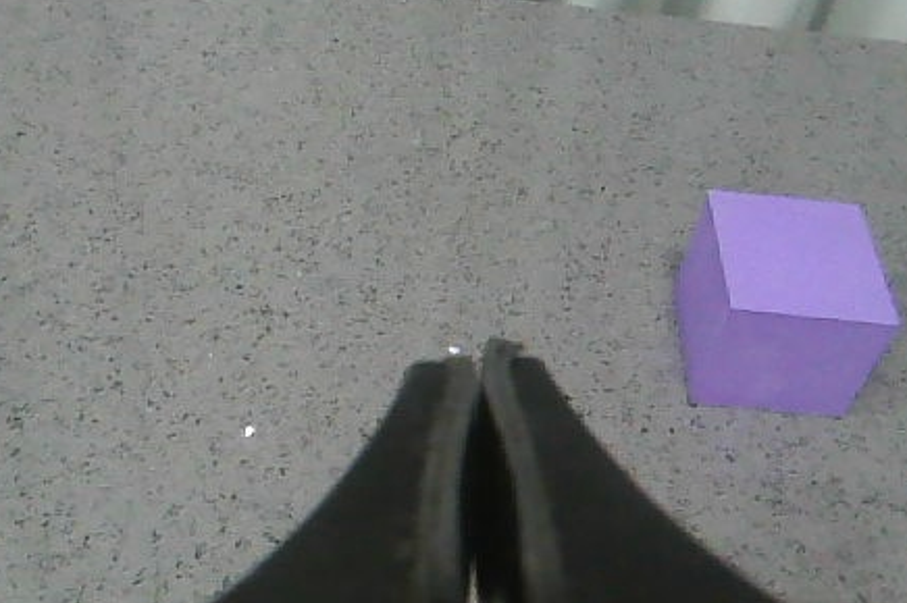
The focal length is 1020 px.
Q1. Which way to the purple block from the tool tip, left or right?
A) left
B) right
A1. B

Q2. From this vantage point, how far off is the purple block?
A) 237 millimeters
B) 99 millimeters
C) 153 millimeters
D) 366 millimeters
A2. D

